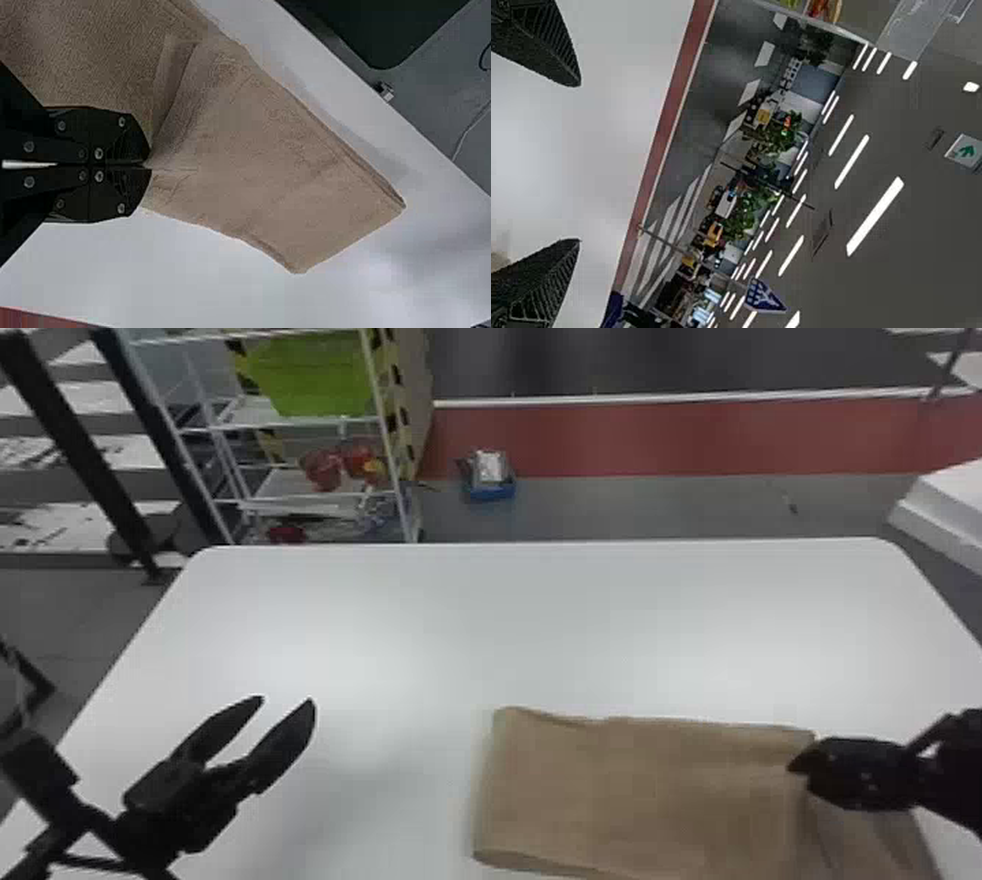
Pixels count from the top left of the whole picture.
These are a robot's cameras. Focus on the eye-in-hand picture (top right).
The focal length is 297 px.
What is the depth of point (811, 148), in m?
8.292
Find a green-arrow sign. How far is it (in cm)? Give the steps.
Pixel: (968, 149)
Opposite edges: (960, 165), (972, 138)
Span in the image = √((972 - 960)² + (165 - 138)²) = 30 px
Physical span ≈ 23.7 cm
Distance = focal length · physical span / span in the image = 297 · 23.7 / 30 = 234.6 cm
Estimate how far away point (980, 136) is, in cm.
274.7
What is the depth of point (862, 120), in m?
6.185
